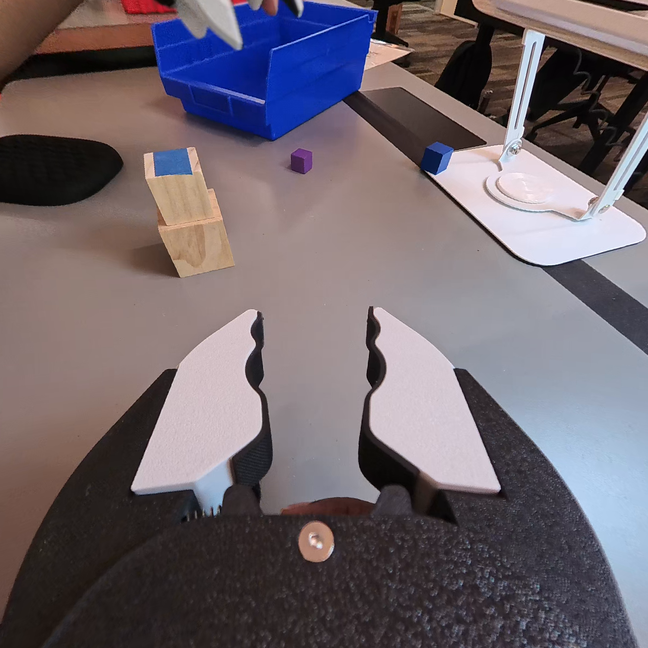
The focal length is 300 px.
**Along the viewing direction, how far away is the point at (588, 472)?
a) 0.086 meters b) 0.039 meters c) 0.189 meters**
c)

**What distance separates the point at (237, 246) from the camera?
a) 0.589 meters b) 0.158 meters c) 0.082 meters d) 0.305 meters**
d)

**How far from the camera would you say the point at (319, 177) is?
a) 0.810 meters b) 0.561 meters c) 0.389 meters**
c)

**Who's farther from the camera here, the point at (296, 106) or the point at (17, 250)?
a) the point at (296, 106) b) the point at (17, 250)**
a)

